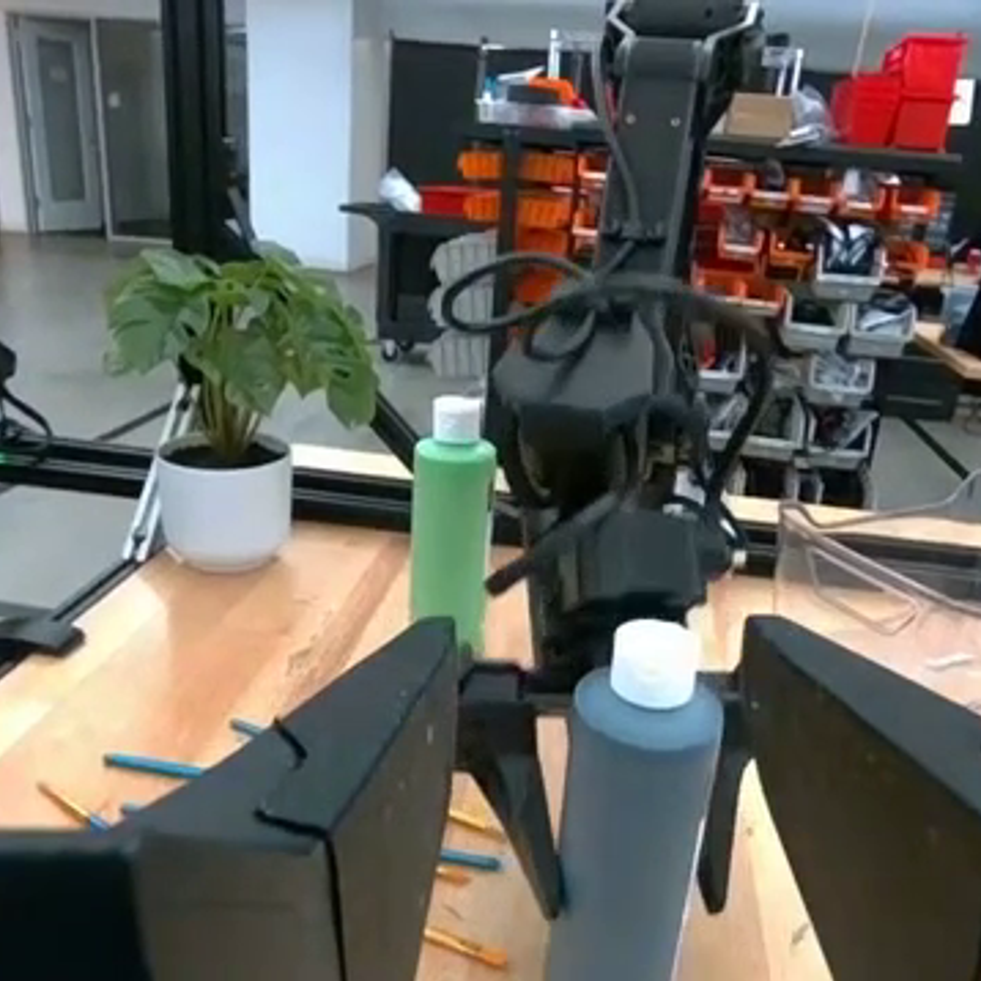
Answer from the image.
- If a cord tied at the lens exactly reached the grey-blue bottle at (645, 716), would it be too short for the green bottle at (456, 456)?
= yes
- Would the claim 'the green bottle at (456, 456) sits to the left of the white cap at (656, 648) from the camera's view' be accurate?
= yes
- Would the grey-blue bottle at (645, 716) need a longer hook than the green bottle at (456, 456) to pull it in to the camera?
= no
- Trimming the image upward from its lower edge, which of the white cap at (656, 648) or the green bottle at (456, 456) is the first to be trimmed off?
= the white cap
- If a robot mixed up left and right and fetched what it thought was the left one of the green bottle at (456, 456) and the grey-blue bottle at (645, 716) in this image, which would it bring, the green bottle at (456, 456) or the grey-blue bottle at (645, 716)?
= the grey-blue bottle
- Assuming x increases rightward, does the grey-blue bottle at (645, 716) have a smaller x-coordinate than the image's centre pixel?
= no
